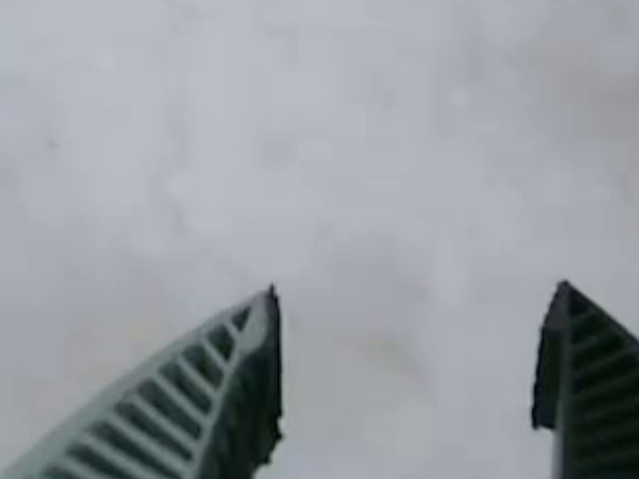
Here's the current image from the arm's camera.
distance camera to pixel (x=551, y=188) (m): 0.159
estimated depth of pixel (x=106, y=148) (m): 0.179
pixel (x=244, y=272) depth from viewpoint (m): 0.171
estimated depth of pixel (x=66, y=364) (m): 0.179
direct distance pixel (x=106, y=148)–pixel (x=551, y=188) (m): 0.082
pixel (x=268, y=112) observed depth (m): 0.171
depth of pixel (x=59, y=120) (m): 0.182
